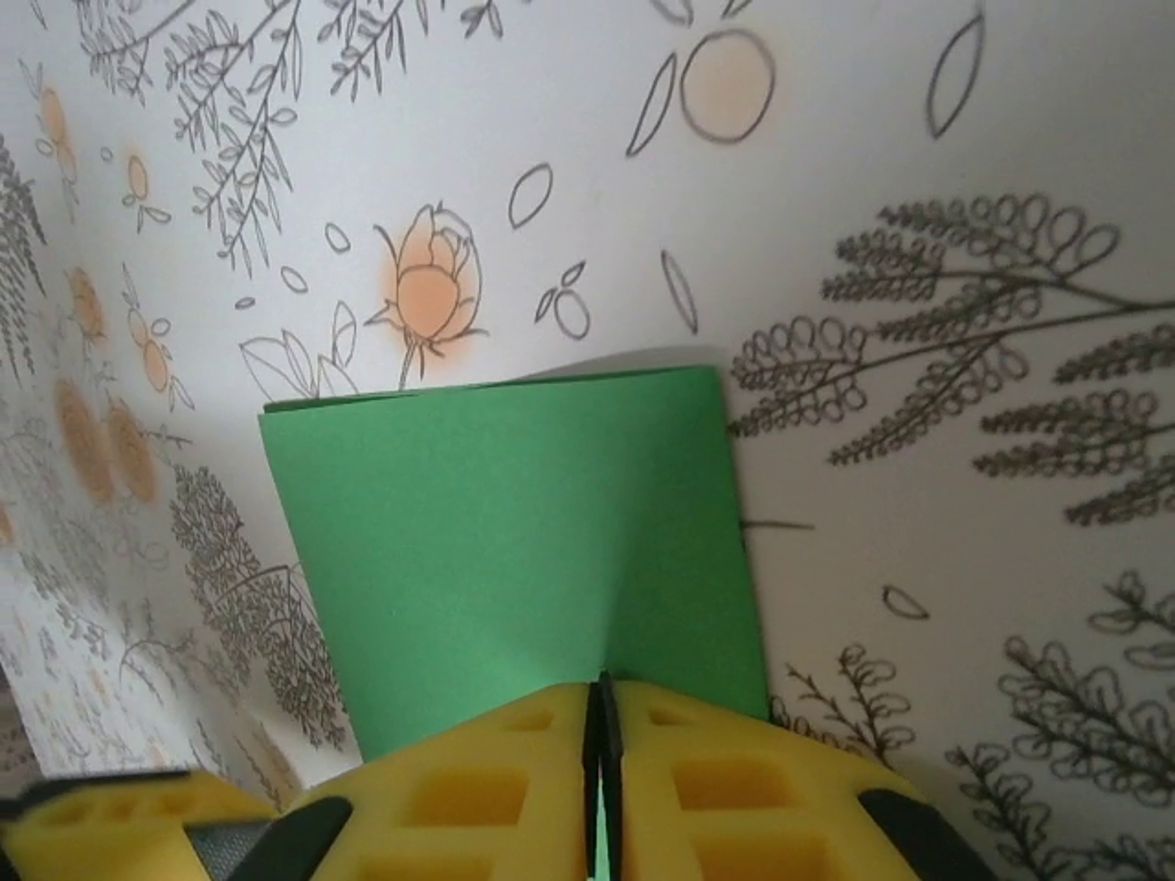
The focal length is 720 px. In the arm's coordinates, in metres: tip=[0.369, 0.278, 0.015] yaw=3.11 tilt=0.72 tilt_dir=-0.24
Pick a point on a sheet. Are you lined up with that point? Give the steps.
Sheet: at (498, 533)
Going straight down, the gripper lands at: (609, 706)
Offset right in the image ≈ -0.018 m
Offset up in the image ≈ 0.020 m
Image right, in the arm's axes = (cos(yaw), sin(yaw)) = (cos(3.11), sin(3.11)) = (-1.000, 0.032)
Image up, in the arm's axes = (-sin(yaw), cos(yaw)) = (-0.032, -1.000)
Move = offset right × image right + offset up × image up = -0.018 × (-1.000, 0.032) + 0.020 × (-0.032, -1.000) = (0.017, -0.021) m
New position = tip + move = (0.369, 0.278) + (0.017, -0.021) = (0.386, 0.257) m
Distance to move = √(0.017² + (-0.021)²) = 0.027 m
Lined up (within 0.02 m)? 0.027 ≥ 0.02, so no
